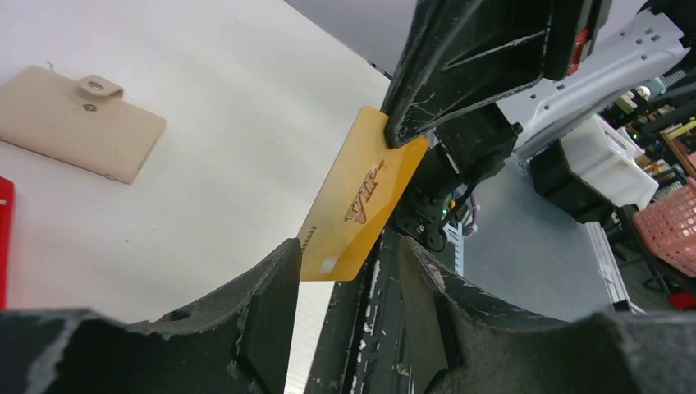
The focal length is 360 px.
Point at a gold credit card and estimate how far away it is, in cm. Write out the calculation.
Location: (373, 168)
Edges: (309, 280), (386, 143)
Size in the image = sqrt((386 - 309)^2 + (280 - 143)^2) = 157 px
True size ≈ 7.4 cm
Depth = focal length * true size / size in the image = 360 * 7.4 / 157 = 17.0 cm
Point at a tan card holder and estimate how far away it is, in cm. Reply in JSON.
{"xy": [68, 119], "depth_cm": 27.4}
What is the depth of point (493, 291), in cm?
47.7
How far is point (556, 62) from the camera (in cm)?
15.8
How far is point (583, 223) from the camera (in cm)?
78.2
